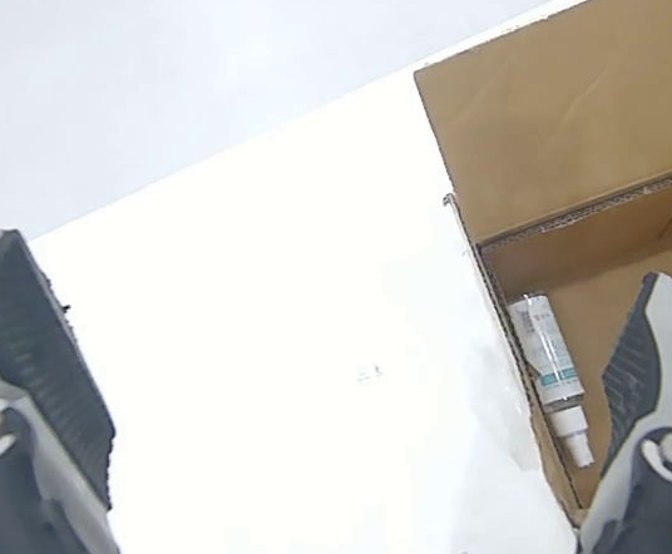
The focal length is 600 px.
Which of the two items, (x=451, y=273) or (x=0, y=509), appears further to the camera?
(x=451, y=273)

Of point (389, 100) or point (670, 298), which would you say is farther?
point (389, 100)

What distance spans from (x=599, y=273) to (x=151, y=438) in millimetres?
442

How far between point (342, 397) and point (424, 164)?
233mm

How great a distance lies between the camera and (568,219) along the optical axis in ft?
1.242

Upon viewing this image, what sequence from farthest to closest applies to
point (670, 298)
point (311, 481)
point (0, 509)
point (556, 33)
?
point (311, 481), point (556, 33), point (670, 298), point (0, 509)

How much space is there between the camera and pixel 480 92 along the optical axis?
33.2 cm

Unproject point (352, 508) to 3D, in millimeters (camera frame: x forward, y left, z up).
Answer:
(527, -15, -200)

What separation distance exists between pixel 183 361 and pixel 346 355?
0.165 meters

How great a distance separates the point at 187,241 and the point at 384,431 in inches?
10.90

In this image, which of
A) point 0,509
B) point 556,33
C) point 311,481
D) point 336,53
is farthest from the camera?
point 336,53

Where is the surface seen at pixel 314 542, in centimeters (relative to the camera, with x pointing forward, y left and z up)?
(52.9, 1.9, -23.1)

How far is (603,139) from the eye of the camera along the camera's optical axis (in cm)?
35.1

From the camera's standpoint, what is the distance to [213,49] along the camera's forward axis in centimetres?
145.1

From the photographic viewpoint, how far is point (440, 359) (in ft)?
1.752

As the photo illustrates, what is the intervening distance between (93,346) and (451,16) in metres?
1.068

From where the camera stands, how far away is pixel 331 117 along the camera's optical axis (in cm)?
61.0

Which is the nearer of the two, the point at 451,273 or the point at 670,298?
the point at 670,298

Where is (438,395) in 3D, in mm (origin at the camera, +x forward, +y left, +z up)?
(528, -89, -103)

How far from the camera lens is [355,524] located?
523 millimetres

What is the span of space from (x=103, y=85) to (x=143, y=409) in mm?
1178

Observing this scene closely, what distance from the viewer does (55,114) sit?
1535 mm

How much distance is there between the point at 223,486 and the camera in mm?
561
